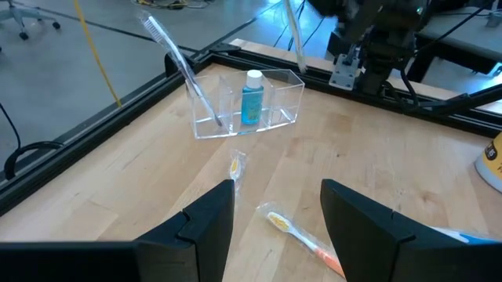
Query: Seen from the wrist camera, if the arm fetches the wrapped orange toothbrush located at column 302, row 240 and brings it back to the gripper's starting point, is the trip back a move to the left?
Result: yes
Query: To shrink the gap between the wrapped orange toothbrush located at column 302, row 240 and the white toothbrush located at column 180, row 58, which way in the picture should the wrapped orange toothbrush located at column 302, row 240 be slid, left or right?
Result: left
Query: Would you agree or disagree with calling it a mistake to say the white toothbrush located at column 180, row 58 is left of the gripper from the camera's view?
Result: disagree
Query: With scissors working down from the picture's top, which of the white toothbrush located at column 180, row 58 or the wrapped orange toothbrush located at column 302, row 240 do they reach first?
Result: the white toothbrush
